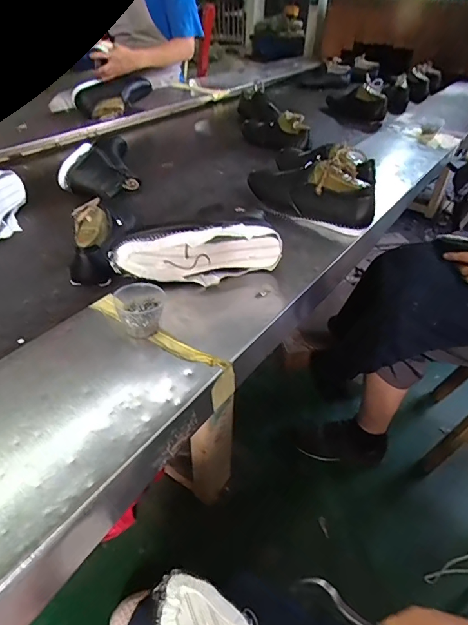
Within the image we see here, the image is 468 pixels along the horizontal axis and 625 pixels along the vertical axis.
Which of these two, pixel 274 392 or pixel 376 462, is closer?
pixel 376 462

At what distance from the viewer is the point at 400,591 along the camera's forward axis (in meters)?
0.948

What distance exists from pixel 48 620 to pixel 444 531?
3.132ft

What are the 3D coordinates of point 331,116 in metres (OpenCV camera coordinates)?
(0.375, -0.756, 1.591)

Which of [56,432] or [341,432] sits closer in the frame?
[56,432]

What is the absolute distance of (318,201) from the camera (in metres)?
0.764

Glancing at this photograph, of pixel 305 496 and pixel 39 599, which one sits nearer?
pixel 39 599

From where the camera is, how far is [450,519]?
1.096 m

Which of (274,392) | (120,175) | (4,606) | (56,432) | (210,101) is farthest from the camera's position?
(210,101)

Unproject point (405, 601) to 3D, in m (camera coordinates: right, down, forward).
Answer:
(0.388, 0.651, 0.930)

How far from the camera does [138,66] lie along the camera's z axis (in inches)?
64.62

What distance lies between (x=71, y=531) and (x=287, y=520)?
81.5cm

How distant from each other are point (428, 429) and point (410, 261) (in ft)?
1.964

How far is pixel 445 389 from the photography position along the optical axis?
1.385 meters

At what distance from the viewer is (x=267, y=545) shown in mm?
1009

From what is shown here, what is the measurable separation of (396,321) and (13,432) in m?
0.724

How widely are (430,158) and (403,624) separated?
1.157 meters

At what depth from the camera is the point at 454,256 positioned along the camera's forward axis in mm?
909

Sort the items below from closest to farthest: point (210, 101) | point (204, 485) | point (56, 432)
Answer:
point (56, 432) < point (204, 485) < point (210, 101)

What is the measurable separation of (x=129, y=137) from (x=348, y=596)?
1455mm

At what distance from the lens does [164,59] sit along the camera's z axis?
167.1 centimetres

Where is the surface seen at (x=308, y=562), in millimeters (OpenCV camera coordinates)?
(178, 598, 987)

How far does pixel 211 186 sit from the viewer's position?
0.998 metres
